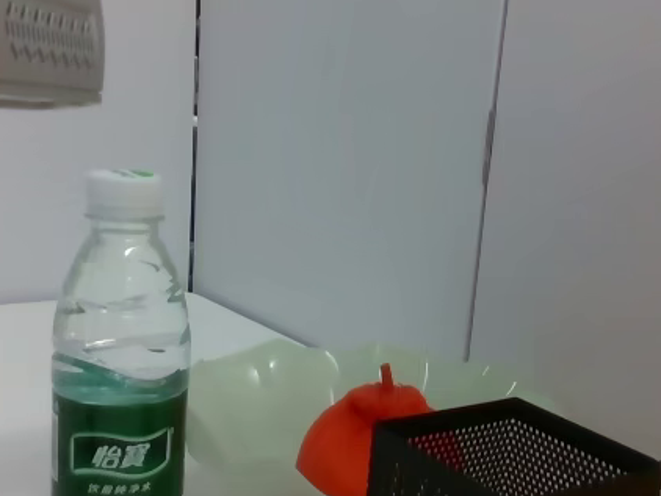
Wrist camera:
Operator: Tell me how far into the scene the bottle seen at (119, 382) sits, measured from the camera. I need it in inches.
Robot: From where the picture was taken, the bottle seen at (119, 382) is about 16.0 inches away.
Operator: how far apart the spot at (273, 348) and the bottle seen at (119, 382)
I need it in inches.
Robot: Straight-line distance, the spot at (273, 348) to the bottle seen at (119, 382): 7.6 inches.
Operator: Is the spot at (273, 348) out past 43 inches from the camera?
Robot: No.
